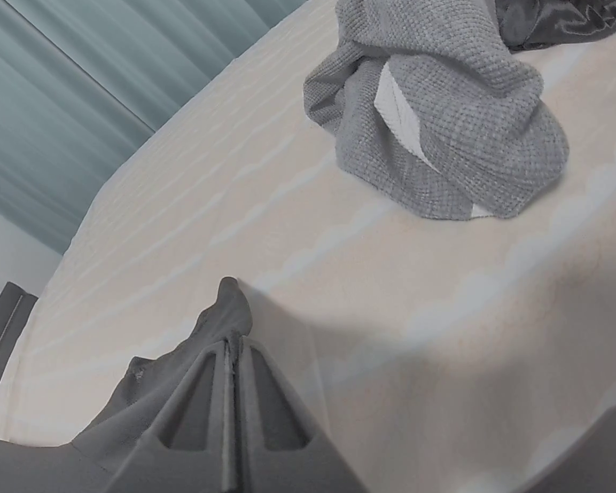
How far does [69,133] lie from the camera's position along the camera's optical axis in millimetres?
1069

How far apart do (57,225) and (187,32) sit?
178.7 centimetres

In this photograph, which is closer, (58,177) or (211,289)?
(211,289)

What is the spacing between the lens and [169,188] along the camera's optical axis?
434 mm

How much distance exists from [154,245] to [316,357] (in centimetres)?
29.4

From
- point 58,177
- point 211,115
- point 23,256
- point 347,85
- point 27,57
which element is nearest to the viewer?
point 347,85

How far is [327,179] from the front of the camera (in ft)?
0.726

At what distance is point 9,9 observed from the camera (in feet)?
1.537

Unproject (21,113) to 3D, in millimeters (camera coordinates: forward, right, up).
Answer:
(879, -1576, 716)

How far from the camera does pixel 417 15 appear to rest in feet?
0.371

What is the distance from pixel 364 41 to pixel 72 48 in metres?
1.475

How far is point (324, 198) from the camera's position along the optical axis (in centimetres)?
21.3

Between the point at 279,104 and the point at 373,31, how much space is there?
0.228 m

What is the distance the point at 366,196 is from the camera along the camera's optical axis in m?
0.191

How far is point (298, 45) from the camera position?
1.491ft

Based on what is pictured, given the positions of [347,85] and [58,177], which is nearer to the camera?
[347,85]

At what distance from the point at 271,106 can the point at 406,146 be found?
0.274 meters

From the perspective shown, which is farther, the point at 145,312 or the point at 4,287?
the point at 4,287

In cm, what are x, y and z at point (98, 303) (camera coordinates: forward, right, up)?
(35.4, -32.1, -10.4)

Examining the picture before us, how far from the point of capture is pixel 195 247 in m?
0.278

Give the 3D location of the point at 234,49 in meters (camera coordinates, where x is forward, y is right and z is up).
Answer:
(1.003, -0.281, 0.869)

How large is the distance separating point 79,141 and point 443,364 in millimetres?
1775

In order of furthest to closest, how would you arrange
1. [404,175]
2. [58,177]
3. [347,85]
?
[58,177]
[347,85]
[404,175]
